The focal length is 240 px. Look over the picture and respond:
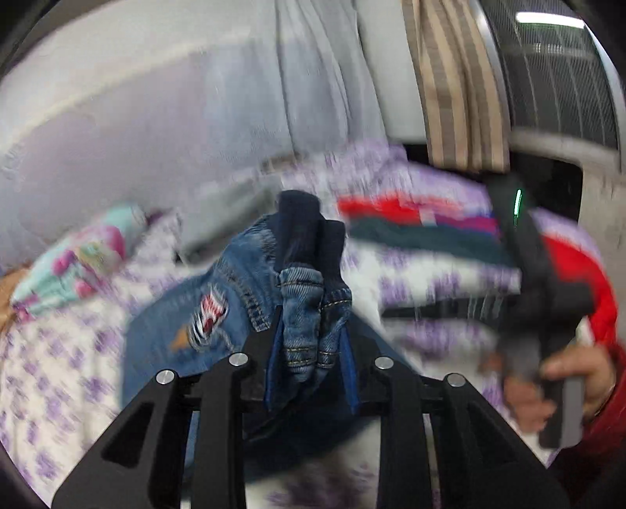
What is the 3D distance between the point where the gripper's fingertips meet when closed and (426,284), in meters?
0.218

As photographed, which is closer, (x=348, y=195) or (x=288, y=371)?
(x=288, y=371)

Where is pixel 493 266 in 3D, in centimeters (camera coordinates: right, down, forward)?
(27.4, 1.3, 28.5)

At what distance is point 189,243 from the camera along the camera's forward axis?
0.417 metres

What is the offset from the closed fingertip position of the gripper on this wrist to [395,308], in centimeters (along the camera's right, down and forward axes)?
(6.6, 0.5, 4.4)

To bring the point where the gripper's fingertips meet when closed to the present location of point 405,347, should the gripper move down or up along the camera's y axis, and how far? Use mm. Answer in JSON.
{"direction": "down", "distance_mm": 51}

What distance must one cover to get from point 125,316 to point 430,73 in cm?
96.4

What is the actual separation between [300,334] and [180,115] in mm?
861

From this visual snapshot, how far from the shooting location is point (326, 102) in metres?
0.790

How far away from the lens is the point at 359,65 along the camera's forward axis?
2.651ft

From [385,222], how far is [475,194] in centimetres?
37.6

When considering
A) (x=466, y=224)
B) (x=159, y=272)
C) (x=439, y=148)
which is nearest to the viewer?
(x=466, y=224)

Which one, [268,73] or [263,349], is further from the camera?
[268,73]

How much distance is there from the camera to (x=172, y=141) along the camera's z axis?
65.4 centimetres

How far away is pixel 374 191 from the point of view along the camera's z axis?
726mm

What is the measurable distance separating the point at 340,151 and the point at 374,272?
689mm

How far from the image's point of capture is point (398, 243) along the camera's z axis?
37.9 centimetres

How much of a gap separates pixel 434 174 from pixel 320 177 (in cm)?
39.1

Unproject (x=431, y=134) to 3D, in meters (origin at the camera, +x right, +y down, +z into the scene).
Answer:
(0.393, -0.400, 0.637)

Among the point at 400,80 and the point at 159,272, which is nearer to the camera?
the point at 159,272

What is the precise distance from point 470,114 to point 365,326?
755 mm

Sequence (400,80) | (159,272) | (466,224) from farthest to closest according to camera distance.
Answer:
(400,80)
(159,272)
(466,224)

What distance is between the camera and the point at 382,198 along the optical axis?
2.053ft

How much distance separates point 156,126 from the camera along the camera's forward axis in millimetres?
610

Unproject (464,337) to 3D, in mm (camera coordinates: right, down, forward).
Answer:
(154, 80, 197)

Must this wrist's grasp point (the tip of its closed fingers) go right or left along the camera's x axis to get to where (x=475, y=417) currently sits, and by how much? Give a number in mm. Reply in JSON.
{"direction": "right", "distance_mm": 50}

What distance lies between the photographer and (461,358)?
0.174 metres
